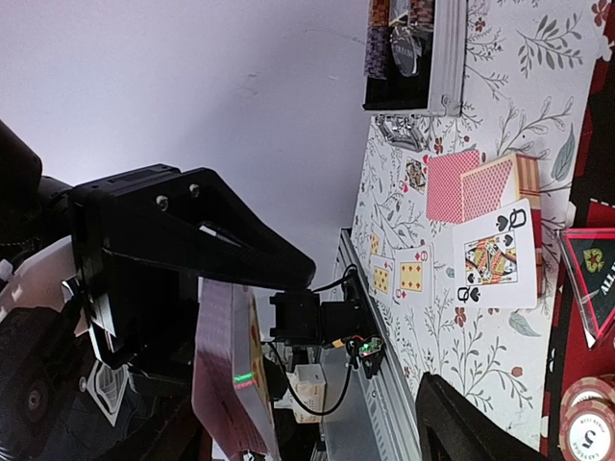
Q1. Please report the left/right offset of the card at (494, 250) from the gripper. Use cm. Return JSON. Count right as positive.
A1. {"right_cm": 11.9}

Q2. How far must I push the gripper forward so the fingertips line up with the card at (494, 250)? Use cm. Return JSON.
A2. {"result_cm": 10.2}

